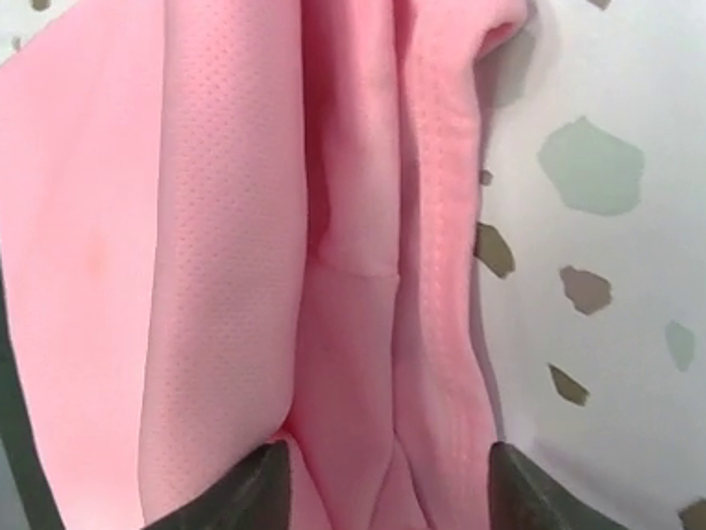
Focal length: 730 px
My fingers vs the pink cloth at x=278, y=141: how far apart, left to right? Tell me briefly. Around 0.7 in to the left.
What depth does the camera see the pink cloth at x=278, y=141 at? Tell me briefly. About 4.9 in.
